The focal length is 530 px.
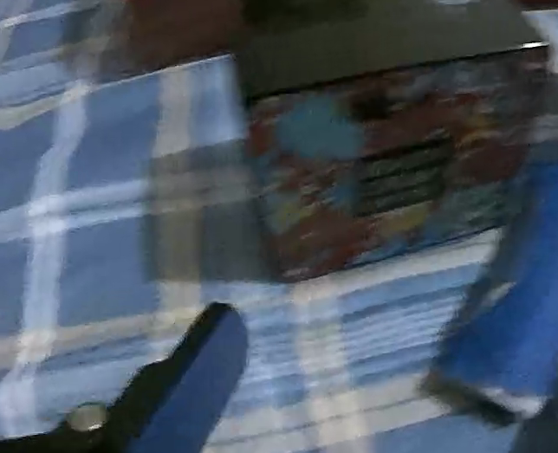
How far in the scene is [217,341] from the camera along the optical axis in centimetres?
10.8

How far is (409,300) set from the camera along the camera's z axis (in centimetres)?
13.6

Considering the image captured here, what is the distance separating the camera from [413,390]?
0.122 metres

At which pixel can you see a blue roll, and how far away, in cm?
(523, 290), 11.6 cm

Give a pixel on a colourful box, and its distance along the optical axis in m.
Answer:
[397,124], 0.106 m

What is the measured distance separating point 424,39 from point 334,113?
24mm

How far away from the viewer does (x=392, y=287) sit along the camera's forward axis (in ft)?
0.456

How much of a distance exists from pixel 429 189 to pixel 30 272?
0.125 m

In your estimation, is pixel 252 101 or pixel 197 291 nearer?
pixel 252 101

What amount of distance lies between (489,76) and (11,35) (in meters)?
0.254

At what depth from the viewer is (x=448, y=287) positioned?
0.447 feet

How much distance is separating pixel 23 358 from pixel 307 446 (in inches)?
3.33

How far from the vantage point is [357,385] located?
12.6 cm

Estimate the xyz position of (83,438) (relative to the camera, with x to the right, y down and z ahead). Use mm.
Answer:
(-33, 34, 77)

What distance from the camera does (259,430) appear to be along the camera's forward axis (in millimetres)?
123

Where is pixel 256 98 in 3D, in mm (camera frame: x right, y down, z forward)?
(-5, -23, 96)

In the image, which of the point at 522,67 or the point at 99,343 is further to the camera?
the point at 99,343

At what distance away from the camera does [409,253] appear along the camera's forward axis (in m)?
0.144
